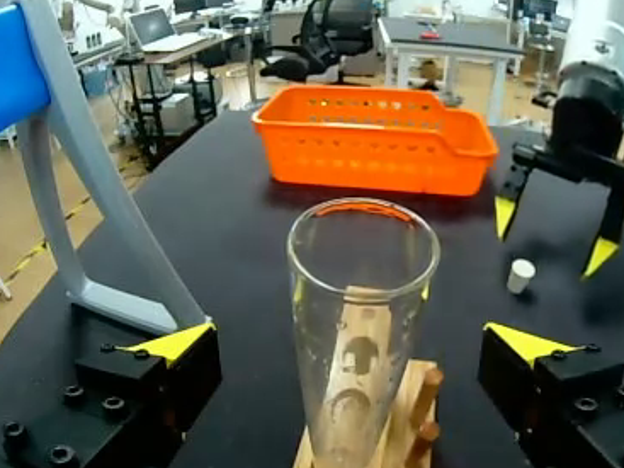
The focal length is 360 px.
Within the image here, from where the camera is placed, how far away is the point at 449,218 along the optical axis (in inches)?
15.13

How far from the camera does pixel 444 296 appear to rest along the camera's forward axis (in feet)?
0.982

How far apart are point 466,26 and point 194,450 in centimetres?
259.2

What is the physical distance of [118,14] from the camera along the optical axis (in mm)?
1953

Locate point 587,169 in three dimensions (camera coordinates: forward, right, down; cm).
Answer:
(26.0, 25.5, -5.4)

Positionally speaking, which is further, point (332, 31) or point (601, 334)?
point (332, 31)

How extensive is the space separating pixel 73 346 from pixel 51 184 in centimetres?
14.5

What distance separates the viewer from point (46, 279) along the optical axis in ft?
4.588

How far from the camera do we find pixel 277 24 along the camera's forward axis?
344.7 centimetres

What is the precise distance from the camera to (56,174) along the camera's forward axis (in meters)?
2.256

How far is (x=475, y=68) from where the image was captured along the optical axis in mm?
4009

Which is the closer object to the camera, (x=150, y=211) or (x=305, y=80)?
(x=150, y=211)

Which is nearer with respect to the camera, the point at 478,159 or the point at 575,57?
the point at 575,57

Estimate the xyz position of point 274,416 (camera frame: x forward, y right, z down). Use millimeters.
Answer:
(227, -28, 126)

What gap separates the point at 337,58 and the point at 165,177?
2.302 meters

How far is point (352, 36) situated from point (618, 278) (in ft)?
9.964

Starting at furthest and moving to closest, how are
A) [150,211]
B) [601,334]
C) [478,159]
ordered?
[150,211] > [478,159] > [601,334]

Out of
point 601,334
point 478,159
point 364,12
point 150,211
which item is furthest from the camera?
point 364,12

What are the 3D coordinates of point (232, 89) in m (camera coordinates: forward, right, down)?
(3.339, -0.822, -1.418)

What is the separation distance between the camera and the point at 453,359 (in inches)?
9.82

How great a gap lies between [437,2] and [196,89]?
144.75 inches

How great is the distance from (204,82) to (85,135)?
261.0 cm

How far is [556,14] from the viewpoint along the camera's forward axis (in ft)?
11.656
